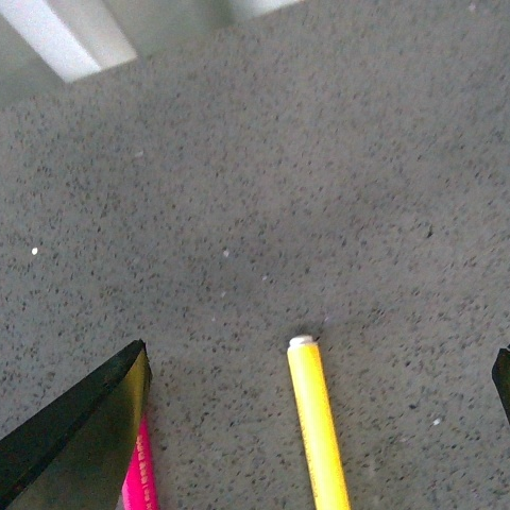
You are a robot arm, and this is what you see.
The pink pen at (138,491) is positioned to the gripper's left.
Measured along the approach axis, the fingertips are short of the pink pen at (138,491) by 4.2cm.
